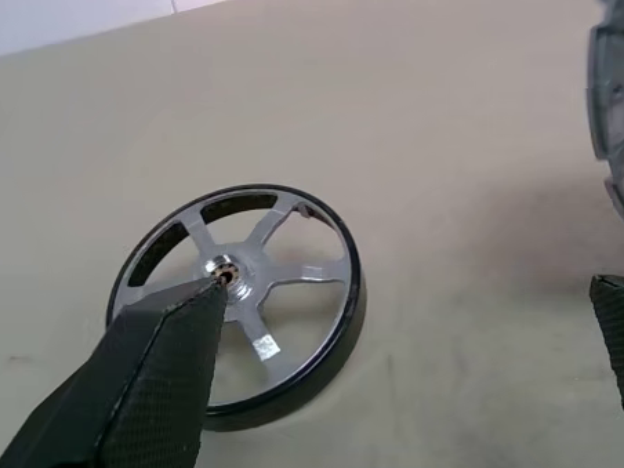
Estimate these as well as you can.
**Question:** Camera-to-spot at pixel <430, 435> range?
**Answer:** Roughly 5.9 inches.

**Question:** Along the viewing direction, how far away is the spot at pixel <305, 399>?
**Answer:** Roughly 6.6 inches.

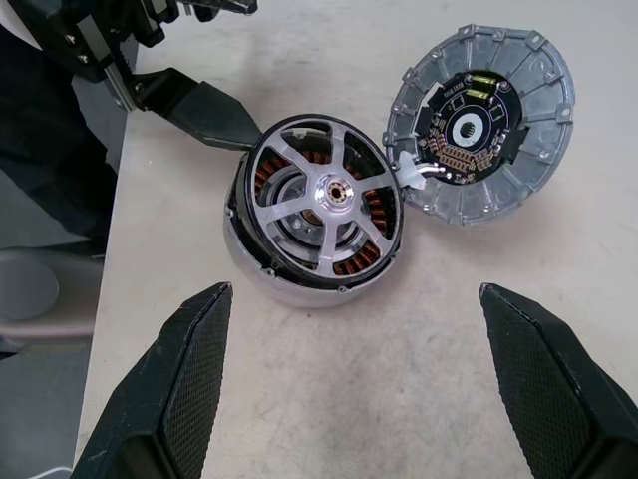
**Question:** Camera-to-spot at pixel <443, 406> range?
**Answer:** Roughly 6.7 inches.

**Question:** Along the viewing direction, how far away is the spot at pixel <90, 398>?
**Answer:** Roughly 6.9 inches.

